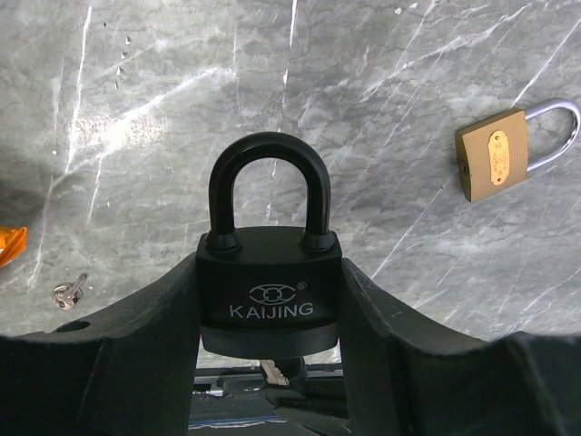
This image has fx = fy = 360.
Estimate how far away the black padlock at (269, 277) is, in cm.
13.4
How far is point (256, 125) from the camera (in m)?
0.259
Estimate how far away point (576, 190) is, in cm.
33.7
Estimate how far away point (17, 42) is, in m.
0.210
